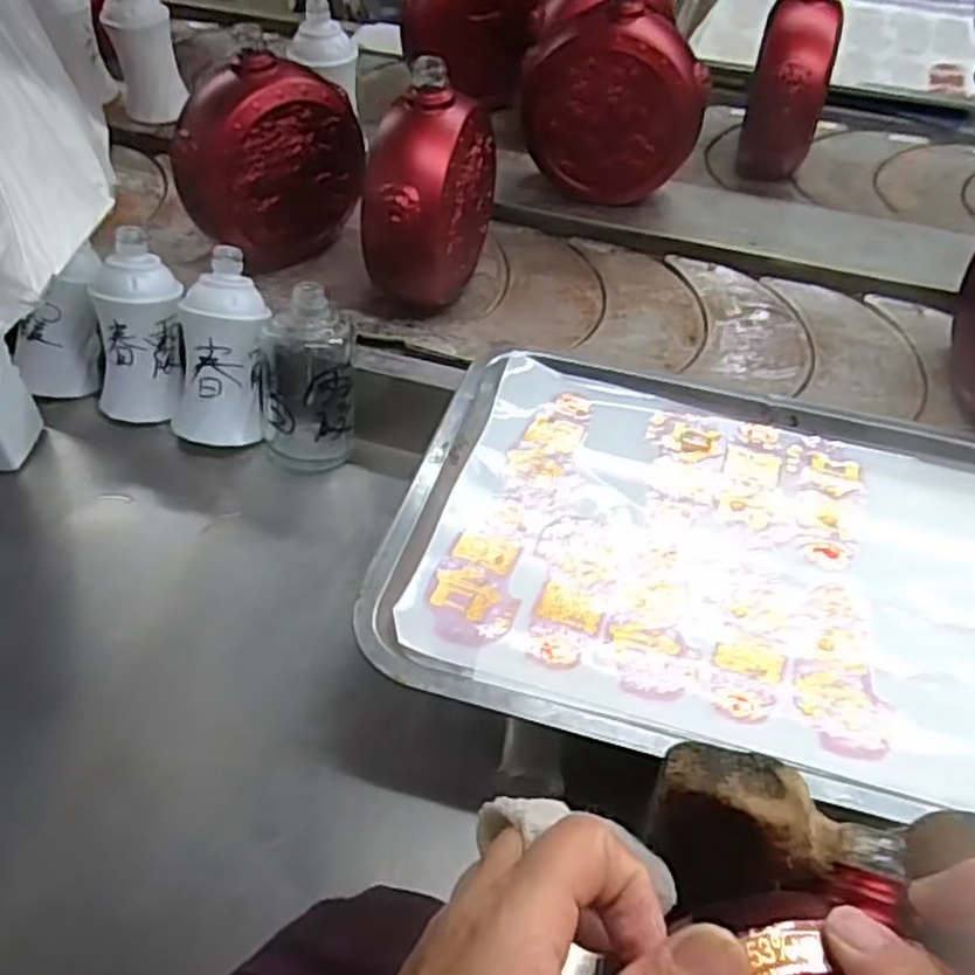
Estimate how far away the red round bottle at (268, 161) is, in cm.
59.3
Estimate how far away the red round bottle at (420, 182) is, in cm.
56.4
